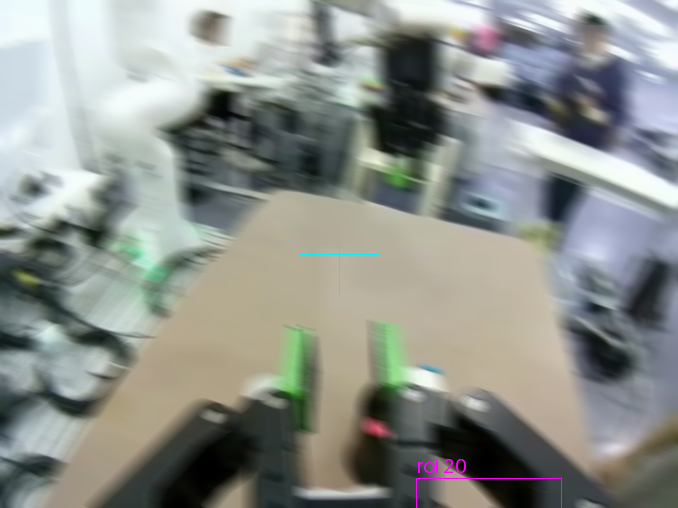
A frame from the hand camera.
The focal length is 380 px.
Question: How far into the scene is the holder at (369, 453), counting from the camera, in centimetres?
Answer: I'd say 30.5 centimetres.

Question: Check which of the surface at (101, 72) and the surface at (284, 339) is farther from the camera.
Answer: That's the surface at (101, 72).

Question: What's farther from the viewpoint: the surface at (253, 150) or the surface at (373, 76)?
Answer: The surface at (253, 150) is the more distant one.

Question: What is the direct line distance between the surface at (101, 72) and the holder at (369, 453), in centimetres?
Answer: About 283.4 centimetres apart.

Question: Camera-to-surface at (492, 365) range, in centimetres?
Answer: 48.1 centimetres, roughly.

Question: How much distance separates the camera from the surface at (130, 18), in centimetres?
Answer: Roughly 49.6 centimetres.

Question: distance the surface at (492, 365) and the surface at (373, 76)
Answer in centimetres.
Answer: Around 228.1 centimetres.

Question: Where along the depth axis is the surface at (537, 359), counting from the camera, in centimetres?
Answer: That's 49.6 centimetres.

